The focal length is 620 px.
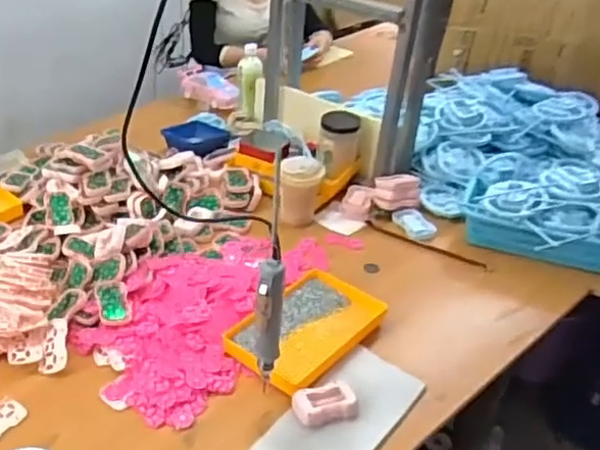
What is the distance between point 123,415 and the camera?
866mm

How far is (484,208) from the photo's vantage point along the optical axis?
49.85 inches

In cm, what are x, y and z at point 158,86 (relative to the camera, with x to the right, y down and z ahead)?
(-59.8, -58.3, 255.6)

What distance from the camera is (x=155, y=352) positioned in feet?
3.097

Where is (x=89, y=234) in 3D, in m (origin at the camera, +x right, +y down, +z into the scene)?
(-0.402, 0.017, 1.126)

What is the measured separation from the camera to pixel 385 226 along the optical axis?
132.2cm

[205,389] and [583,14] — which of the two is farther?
[583,14]

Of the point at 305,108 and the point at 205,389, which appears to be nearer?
the point at 205,389

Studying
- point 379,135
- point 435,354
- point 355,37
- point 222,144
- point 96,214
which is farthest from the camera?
point 355,37

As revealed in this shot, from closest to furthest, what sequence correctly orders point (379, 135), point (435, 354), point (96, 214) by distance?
1. point (435, 354)
2. point (96, 214)
3. point (379, 135)

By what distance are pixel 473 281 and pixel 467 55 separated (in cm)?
81.8

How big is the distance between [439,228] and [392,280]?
0.642 feet

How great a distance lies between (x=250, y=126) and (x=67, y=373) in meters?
0.791

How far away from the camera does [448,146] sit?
1432 millimetres

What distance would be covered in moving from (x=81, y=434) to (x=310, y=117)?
911 millimetres

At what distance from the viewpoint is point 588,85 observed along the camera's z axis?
1.755 metres

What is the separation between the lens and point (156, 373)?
2.995 ft

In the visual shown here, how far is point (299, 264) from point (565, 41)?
974 millimetres

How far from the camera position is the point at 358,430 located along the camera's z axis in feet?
2.894

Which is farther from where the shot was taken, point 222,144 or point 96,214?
point 222,144

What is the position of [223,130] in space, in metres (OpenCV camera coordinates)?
(-0.203, -0.244, 1.606)

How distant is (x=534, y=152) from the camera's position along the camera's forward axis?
147.6cm

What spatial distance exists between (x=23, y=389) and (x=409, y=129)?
91.4 centimetres
